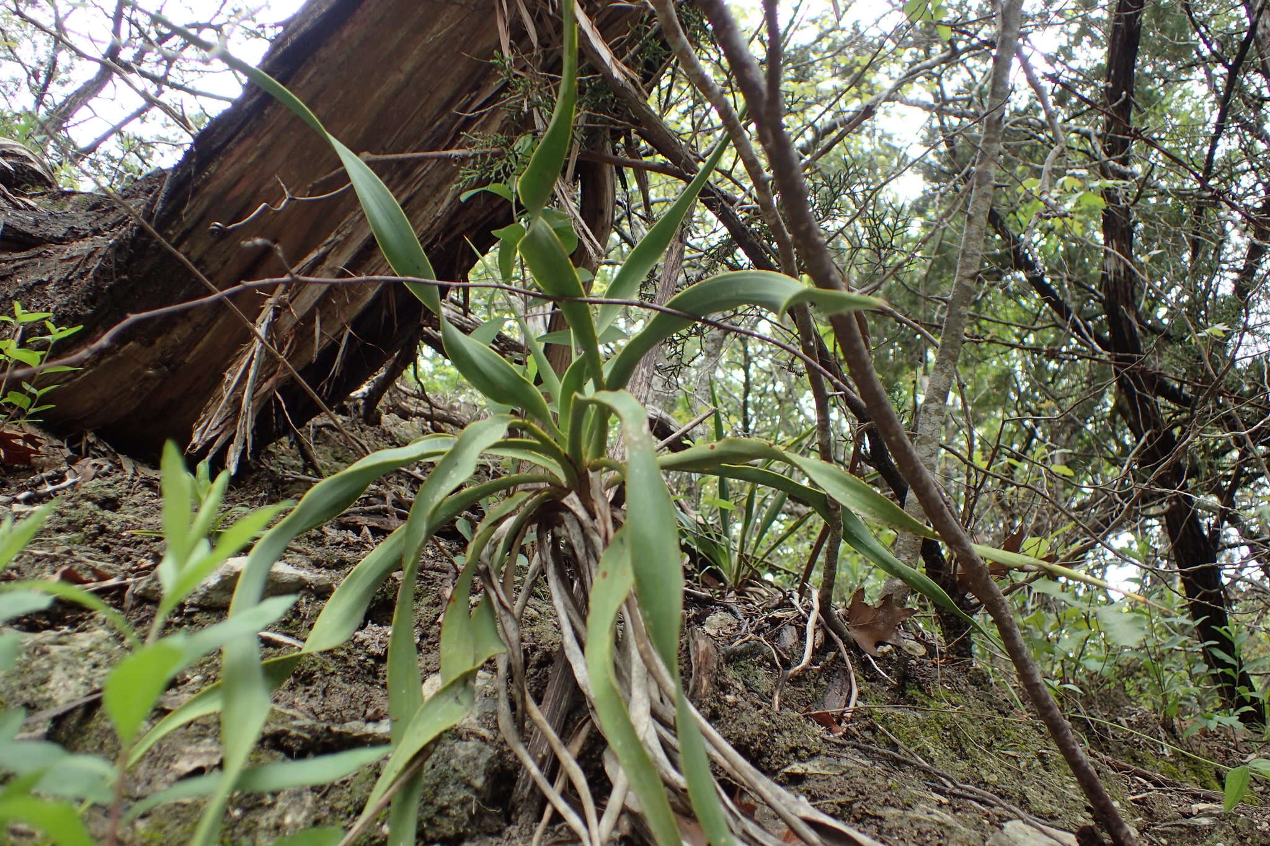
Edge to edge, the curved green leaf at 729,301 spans 21 mm.
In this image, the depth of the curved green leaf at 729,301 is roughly 494 mm.
